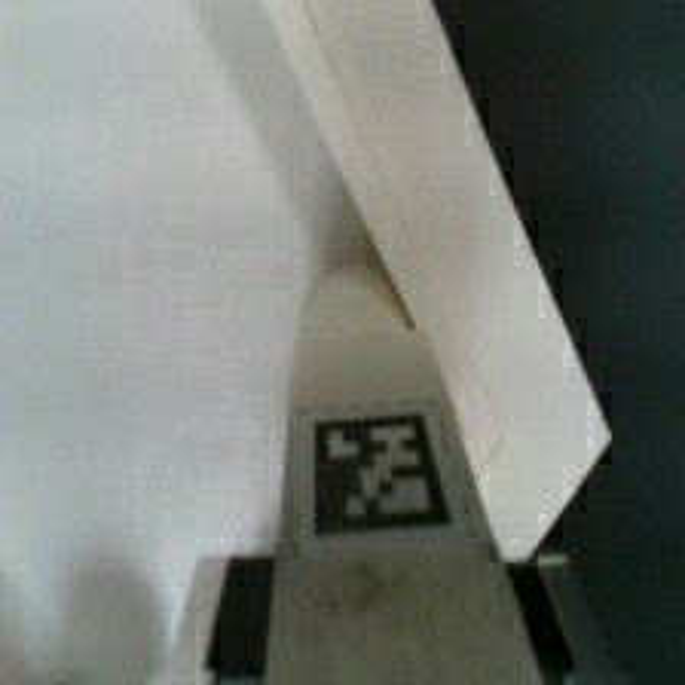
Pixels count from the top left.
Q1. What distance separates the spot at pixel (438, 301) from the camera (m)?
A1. Estimated at 0.114m.

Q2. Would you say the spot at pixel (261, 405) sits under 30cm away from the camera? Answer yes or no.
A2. yes

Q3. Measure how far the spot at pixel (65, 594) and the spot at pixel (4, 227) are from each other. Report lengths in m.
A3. Just about 0.066m.

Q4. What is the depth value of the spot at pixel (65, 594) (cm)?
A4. About 15.2cm from the camera.

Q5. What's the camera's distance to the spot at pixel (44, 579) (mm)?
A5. 150mm, roughly.

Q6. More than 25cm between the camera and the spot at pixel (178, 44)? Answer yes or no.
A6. no

